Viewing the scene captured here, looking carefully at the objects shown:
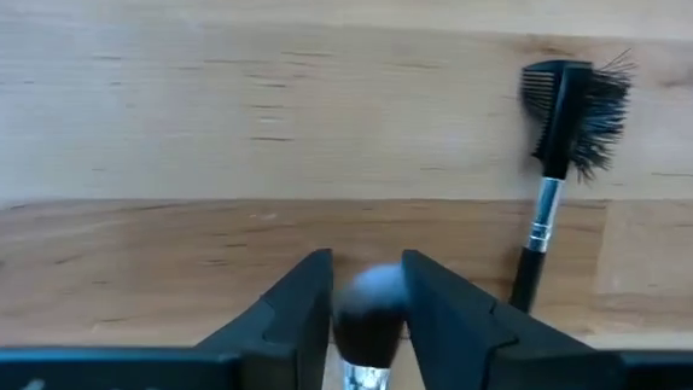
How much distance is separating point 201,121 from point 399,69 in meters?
0.050

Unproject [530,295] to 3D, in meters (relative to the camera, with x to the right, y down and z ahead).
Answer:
(0.052, 0.028, 0.111)

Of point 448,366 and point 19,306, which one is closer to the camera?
point 448,366

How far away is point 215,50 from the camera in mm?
92

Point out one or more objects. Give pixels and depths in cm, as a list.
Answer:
- slim dark-tipped makeup brush (368, 325): 9.9 cm

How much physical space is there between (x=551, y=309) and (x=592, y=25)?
0.258ft

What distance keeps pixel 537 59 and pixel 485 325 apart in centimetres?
7.0

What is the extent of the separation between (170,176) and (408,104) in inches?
2.46

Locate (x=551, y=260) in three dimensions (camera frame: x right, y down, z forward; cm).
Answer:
(5.9, 1.9, 11.3)

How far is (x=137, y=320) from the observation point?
0.343 ft

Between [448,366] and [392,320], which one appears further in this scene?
[392,320]

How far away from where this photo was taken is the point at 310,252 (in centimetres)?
10.3

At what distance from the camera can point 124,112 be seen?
0.092 m

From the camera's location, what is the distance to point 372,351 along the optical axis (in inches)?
3.93

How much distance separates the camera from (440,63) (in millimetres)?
97

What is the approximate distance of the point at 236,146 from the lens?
0.097m

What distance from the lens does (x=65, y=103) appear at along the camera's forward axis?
9.1cm
